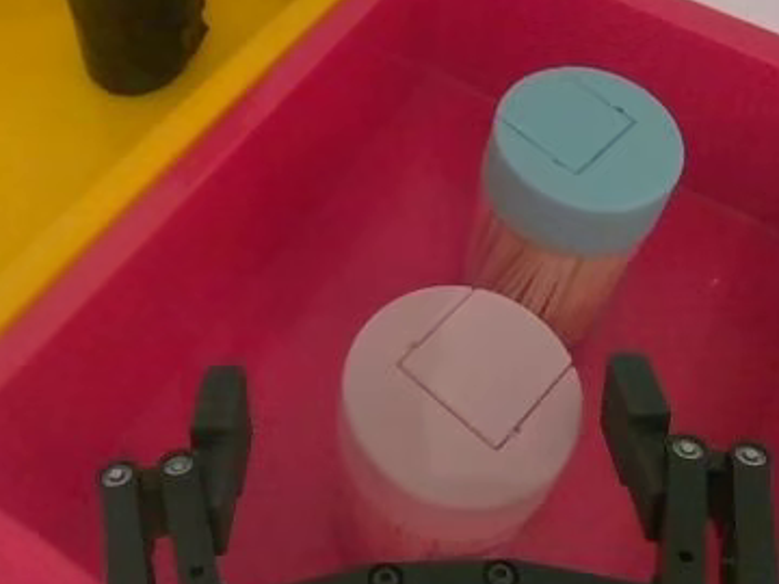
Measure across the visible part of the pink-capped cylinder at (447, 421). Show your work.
Physical span ≈ 4.8 cm
Edges: (339, 428), (581, 414)
Span in pixels = √((581 − 339)² + (428 − 414)²) = 242 px
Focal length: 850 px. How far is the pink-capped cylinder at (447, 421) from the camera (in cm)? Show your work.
Distance from the camera = focal length × physical span ÷ span in pixels = 850 × 4.8 ÷ 242 = 16.9 cm
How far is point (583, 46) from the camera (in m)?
0.294
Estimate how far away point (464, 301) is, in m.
0.184
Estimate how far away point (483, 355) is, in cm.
17.6
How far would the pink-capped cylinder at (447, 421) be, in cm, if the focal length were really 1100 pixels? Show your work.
Distance from the camera = focal length × physical span ÷ span in pixels = 1100 × 4.8 ÷ 242 = 21.8 cm
